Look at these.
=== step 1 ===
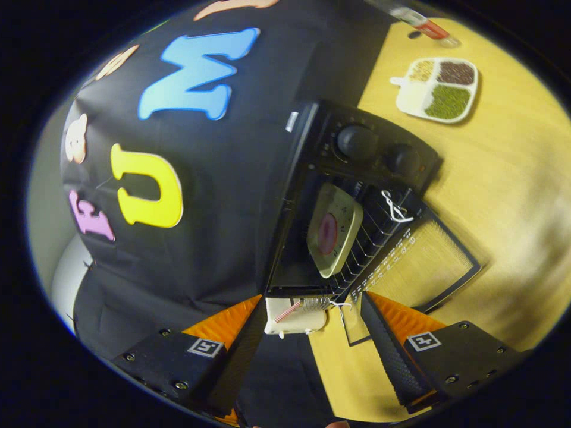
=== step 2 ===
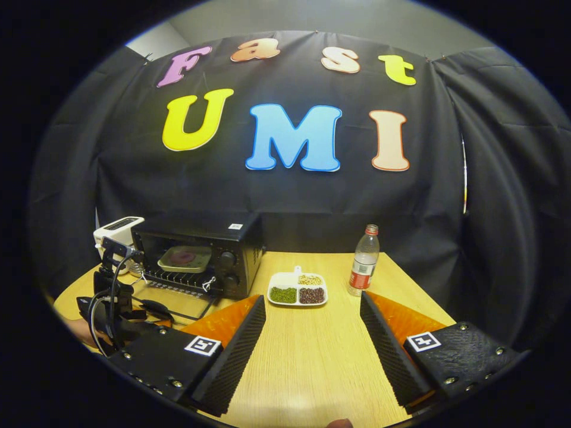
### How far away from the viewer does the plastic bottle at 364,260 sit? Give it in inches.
16.4 in

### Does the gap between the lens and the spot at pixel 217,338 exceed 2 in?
yes

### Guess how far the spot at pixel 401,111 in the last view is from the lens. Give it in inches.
21.1 in

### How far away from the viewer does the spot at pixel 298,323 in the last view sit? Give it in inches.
14.2 in

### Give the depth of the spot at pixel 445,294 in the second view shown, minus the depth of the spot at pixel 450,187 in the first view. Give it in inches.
17.0 in

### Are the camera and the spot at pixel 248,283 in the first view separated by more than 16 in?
yes

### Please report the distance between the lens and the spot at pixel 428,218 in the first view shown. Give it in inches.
6.7 in

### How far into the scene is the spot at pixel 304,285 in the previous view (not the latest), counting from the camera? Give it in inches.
12.7 in

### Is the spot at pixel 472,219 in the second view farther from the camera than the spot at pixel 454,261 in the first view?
yes

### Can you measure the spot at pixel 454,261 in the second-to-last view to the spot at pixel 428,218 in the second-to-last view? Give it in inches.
2.6 in

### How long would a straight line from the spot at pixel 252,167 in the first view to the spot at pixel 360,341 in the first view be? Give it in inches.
19.0 in

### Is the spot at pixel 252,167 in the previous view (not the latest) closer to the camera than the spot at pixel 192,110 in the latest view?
yes

